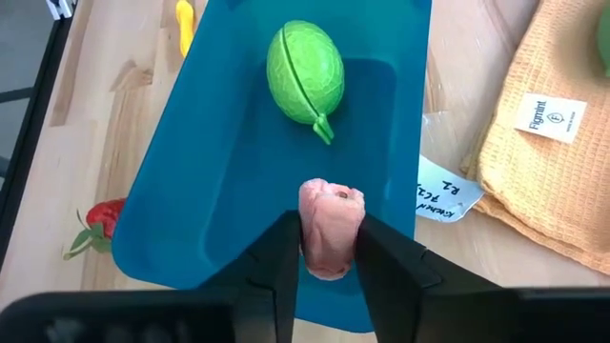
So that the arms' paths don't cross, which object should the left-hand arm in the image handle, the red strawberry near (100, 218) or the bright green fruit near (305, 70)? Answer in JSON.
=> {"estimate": "the red strawberry"}
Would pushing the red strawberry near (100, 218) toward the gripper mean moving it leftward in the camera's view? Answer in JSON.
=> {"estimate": "no"}
